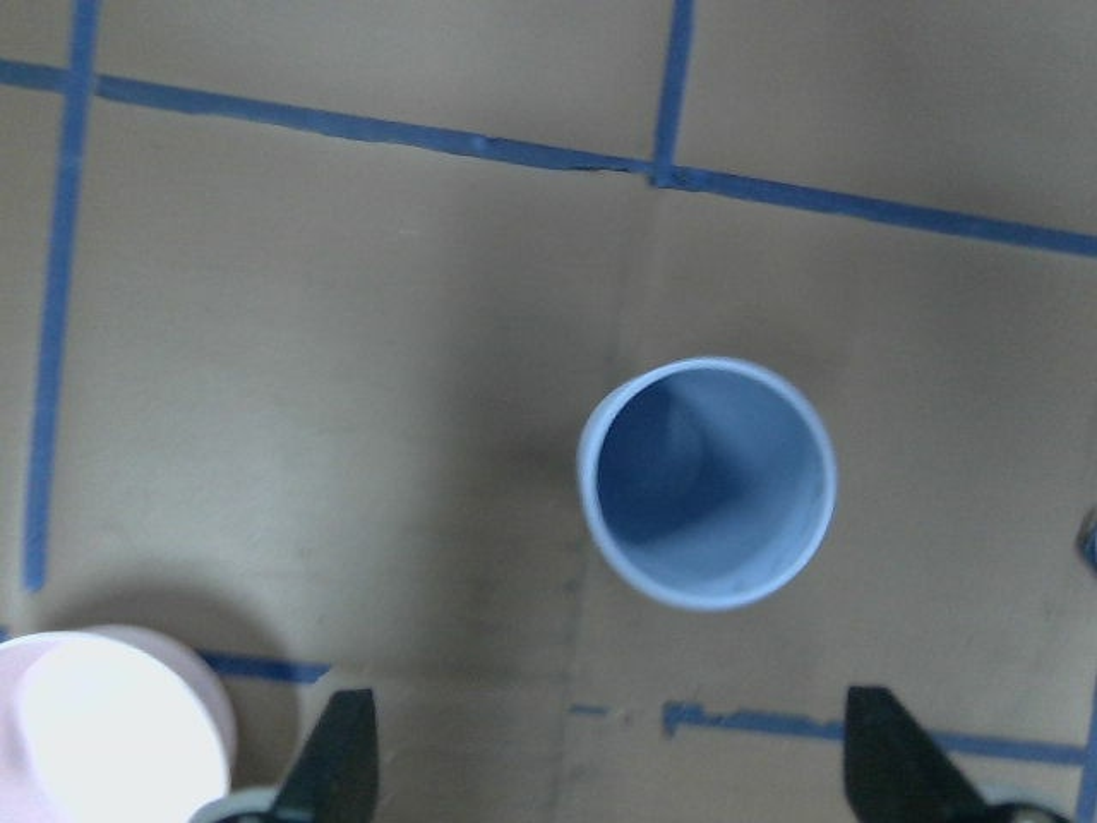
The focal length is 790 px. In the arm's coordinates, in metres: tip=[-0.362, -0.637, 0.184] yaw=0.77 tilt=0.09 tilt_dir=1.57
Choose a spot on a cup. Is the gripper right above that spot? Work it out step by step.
Cup: at (707, 458)
Spot straight below the gripper: (553, 529)
Error right in the image ≈ 0.067 m
Error up in the image ≈ 0.030 m
Image right, in the arm's axes = (cos(yaw), sin(yaw)) = (cos(0.77), sin(0.77)) = (0.718, 0.696)
Image up, in the arm's axes = (-sin(yaw), cos(yaw)) = (-0.696, 0.718)
Move = error right × image right + error up × image up = 0.067 × (0.718, 0.696) + 0.030 × (-0.696, 0.718) = (0.027, 0.068) m
Goal = tip + move = (-0.362, -0.637) + (0.027, 0.068) = (-0.335, -0.569) m
Distance to move = √(0.027² + 0.068²) = 0.073 m
Lined up (within 0.02 m)? 0.073 ≥ 0.02, so no
